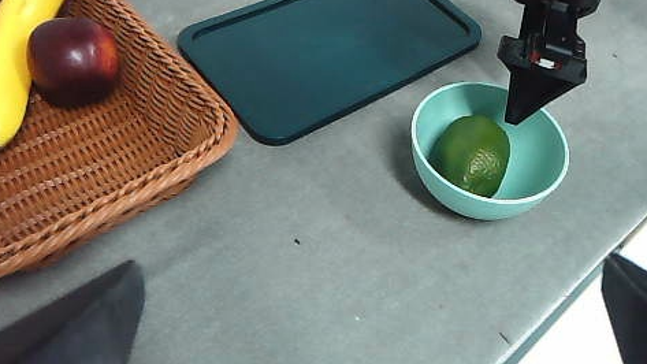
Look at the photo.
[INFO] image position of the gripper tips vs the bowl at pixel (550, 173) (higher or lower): Lower
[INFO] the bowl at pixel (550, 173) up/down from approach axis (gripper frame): Down 0.131 m
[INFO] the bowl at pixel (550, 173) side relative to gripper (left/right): Right
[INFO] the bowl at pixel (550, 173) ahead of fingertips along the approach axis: 0.330 m
